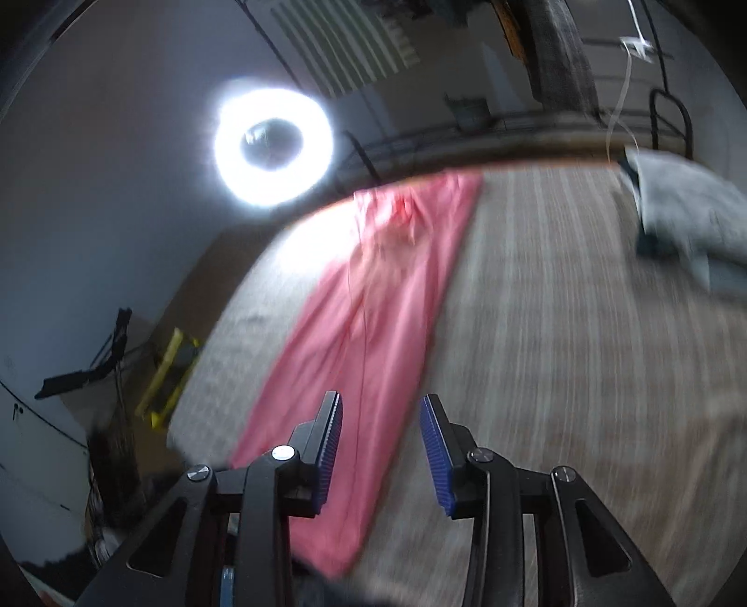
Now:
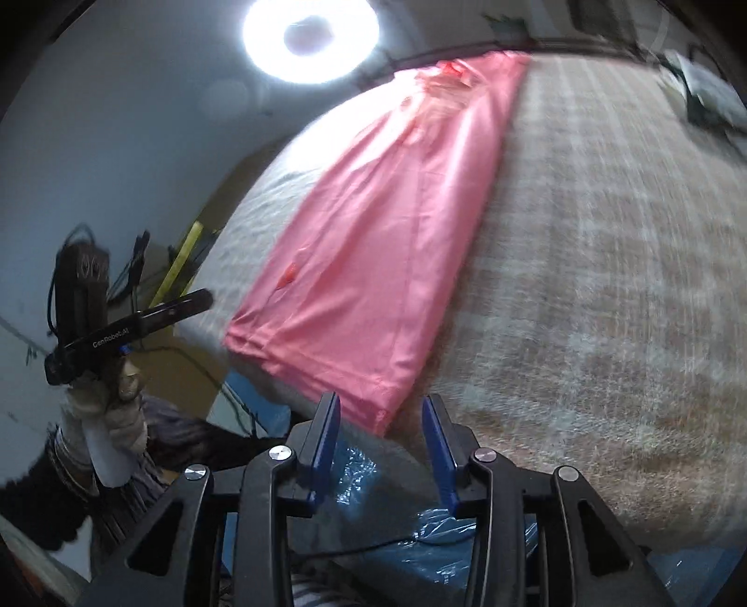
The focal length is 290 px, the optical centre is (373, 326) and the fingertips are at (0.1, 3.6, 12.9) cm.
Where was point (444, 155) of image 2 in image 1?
[383, 347]
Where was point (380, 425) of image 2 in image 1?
[340, 572]
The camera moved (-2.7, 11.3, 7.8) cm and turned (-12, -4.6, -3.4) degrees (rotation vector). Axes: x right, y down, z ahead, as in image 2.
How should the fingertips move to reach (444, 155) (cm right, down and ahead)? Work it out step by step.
Match in image 1: (383, 347)
Lens distortion: too large to triangulate
Depth ≈ 20.4 cm
Right of the camera ≈ 5.9 cm
Down from the camera ≈ -14.1 cm
Offset = (right, down, depth) - fingertips = (5.9, -14.1, 20.4) - (0.1, 3.6, 12.9) = (5.8, -17.7, 7.5) cm
Is that point where the fingertips would close? no
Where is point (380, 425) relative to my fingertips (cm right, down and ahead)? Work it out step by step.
Match in image 1: (340, 572)
Lens distortion: too large to triangulate
Depth ≈ 14.2 cm
Right of the camera ≈ 0.4 cm
Down from the camera ≈ 5.1 cm
Offset = (right, down, depth) - fingertips = (0.4, 5.1, 14.2) - (0.1, 3.6, 12.9) = (0.3, 1.5, 1.3) cm
Is that point where the fingertips would close? maybe
